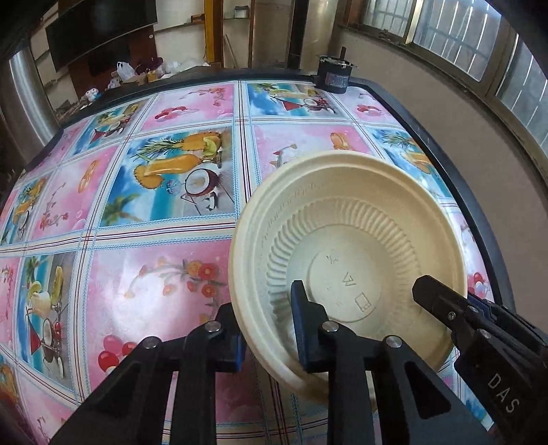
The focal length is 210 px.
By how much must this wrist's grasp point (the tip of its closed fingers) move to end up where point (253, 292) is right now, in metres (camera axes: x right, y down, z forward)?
(-0.007, -0.010, -0.047)

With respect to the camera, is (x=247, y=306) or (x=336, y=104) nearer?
(x=247, y=306)

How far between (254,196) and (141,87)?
425mm

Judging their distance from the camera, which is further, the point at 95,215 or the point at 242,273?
the point at 95,215

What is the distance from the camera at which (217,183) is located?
0.172 meters

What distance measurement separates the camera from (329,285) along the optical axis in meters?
0.130

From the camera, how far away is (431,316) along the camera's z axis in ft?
0.321

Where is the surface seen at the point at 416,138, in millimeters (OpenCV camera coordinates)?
(223, -145, 246)

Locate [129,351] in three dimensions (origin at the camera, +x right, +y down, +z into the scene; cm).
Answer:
(-9.4, 7.8, 9.9)

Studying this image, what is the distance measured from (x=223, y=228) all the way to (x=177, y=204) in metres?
0.046

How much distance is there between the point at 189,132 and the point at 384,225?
21.8 centimetres

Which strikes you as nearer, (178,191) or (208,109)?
(178,191)

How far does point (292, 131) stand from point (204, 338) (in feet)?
0.719

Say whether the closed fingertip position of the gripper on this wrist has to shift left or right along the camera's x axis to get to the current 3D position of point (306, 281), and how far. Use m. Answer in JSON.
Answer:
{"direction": "right", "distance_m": 0.022}

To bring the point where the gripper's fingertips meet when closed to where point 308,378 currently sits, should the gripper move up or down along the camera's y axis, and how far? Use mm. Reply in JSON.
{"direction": "down", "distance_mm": 22}

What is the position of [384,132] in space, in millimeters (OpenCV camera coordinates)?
(153, -136, 237)

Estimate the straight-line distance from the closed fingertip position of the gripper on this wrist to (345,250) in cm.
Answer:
5.7

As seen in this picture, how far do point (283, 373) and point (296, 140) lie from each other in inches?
8.22

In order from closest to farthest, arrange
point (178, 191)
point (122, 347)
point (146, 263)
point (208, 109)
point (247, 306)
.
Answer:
point (247, 306), point (122, 347), point (146, 263), point (178, 191), point (208, 109)

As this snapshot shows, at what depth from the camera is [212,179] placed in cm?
17.4

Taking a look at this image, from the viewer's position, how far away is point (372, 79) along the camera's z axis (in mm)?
1050

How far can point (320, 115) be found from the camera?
243mm

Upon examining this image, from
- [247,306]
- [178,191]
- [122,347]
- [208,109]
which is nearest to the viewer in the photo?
[247,306]

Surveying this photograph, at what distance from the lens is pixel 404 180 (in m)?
0.123

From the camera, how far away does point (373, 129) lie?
9.37 inches

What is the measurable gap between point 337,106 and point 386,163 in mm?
198

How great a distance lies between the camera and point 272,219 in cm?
11.4
